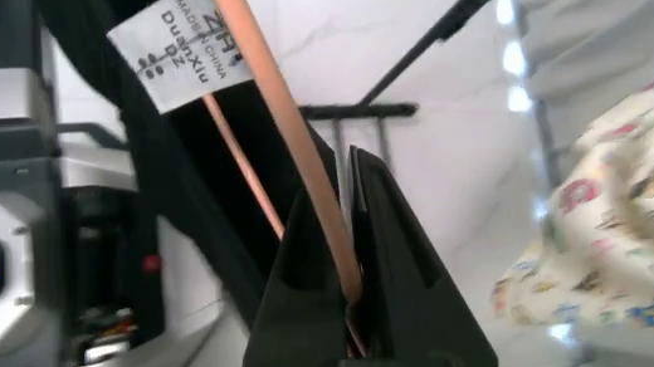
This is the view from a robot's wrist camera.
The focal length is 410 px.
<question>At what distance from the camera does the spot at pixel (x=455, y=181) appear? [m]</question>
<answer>About 1.33 m</answer>
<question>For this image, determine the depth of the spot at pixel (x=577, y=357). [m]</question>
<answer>About 1.30 m</answer>
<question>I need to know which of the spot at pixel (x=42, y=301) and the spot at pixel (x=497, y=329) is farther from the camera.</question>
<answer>The spot at pixel (x=497, y=329)</answer>
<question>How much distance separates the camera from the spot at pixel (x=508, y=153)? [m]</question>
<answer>About 1.41 m</answer>
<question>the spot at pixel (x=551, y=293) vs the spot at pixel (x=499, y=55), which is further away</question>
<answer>The spot at pixel (x=499, y=55)</answer>
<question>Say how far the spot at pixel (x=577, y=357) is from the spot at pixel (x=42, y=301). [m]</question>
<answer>About 1.47 m</answer>
